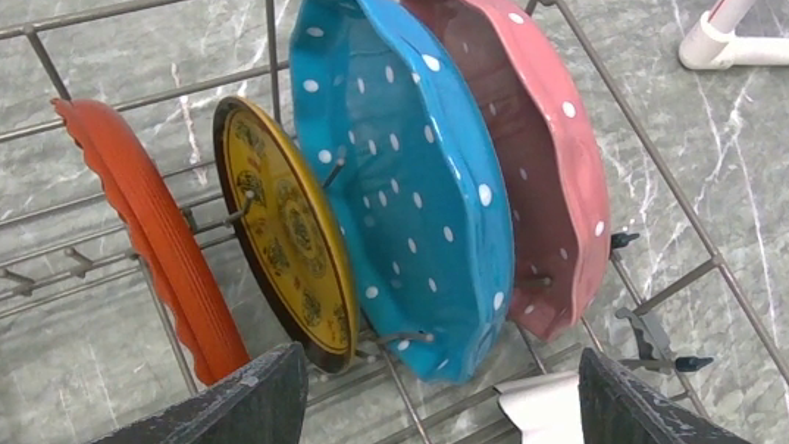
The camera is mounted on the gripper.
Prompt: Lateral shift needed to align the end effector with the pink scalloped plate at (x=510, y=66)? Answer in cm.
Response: right by 2.2

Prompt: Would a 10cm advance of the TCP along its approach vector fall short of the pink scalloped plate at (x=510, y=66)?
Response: yes

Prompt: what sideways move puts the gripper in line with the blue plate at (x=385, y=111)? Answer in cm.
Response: left by 3.4

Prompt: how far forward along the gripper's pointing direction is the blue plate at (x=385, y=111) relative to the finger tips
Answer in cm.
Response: 16.8

